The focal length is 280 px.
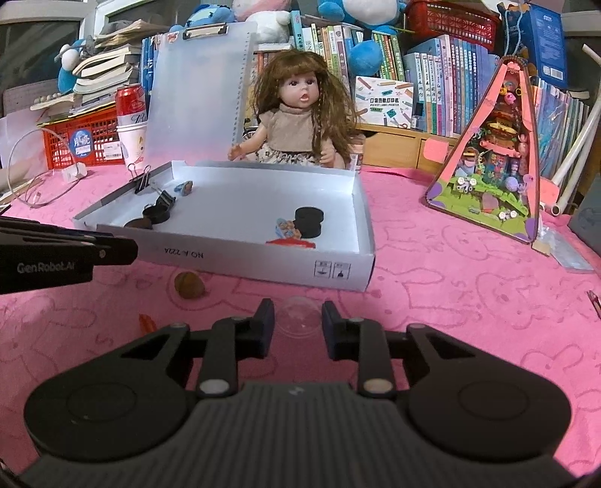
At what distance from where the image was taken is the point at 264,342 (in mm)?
93

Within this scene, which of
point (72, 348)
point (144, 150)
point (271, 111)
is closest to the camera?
point (72, 348)

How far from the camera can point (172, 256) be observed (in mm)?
223

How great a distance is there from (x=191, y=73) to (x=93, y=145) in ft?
1.095

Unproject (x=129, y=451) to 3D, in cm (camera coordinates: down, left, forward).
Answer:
(3.8, 3.0, 3.2)

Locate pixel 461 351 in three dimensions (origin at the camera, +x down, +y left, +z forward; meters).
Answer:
(0.033, -0.049, 0.068)

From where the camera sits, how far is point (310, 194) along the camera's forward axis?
383mm

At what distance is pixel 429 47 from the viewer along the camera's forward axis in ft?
1.444

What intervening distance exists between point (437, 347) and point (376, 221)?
26.4cm

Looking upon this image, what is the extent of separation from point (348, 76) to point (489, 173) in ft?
1.114

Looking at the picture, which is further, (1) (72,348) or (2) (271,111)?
(2) (271,111)

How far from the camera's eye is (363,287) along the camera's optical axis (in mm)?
212

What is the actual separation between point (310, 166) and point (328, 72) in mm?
183

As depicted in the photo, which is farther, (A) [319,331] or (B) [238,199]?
(B) [238,199]

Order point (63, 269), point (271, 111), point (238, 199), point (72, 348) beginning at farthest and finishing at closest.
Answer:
1. point (271, 111)
2. point (238, 199)
3. point (72, 348)
4. point (63, 269)

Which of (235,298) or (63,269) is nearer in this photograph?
(63,269)

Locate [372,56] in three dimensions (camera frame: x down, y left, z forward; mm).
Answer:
(-348, -143, 438)

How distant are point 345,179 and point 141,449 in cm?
39.6

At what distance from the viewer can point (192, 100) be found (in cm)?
47.4

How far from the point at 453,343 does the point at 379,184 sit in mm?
421

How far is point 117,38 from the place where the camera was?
1.349 ft

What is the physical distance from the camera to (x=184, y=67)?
460 millimetres

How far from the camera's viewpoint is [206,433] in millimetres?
40
